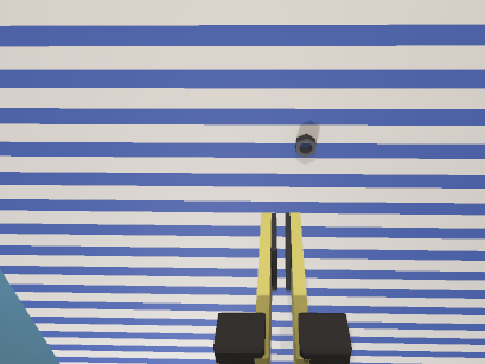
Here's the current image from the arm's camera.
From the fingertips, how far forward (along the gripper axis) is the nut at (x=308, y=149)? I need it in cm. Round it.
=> 10 centimeters
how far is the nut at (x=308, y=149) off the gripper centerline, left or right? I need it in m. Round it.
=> 0.02 meters to the right
